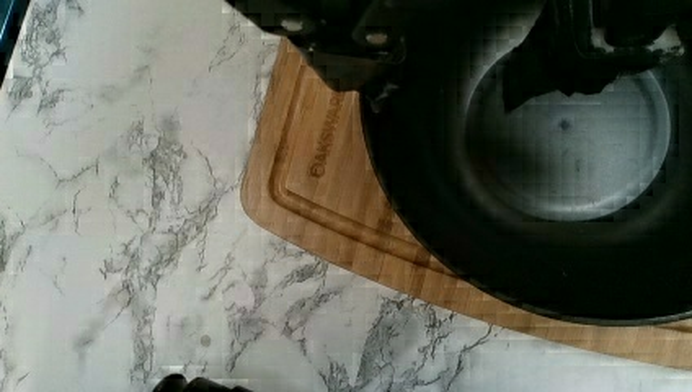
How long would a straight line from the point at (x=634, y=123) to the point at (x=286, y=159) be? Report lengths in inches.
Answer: 6.7 inches.
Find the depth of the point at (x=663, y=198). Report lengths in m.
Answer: 0.217 metres.
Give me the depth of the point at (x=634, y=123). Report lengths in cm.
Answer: 23.0 centimetres.
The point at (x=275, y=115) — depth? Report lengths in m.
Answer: 0.274 metres.
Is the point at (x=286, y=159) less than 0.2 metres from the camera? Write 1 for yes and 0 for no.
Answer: 0
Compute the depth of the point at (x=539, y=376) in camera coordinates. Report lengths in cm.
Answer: 24.5 centimetres.
